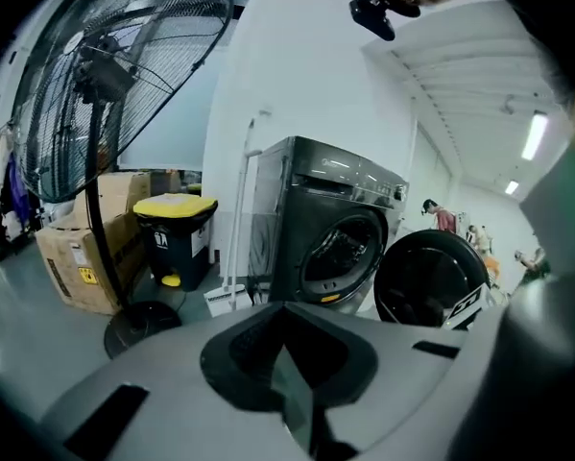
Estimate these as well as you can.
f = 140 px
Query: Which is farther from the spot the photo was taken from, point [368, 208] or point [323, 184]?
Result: Point [368, 208].
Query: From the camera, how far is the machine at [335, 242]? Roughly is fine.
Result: 36 inches.
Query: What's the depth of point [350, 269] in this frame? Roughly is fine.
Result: 28 inches.
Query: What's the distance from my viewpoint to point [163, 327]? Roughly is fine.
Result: 19 inches.
